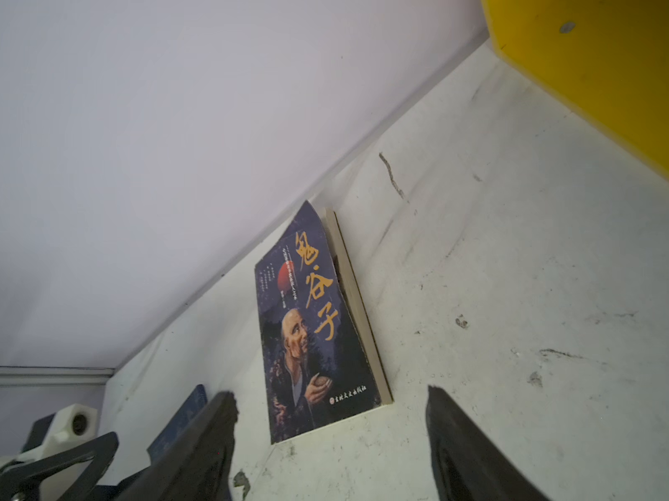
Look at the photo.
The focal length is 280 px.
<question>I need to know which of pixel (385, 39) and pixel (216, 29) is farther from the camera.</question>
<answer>pixel (385, 39)</answer>
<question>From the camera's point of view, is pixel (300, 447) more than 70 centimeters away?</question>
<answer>nope</answer>
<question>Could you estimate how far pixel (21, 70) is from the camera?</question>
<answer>23.1 centimeters</answer>
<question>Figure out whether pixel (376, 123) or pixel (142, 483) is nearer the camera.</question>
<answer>pixel (142, 483)</answer>
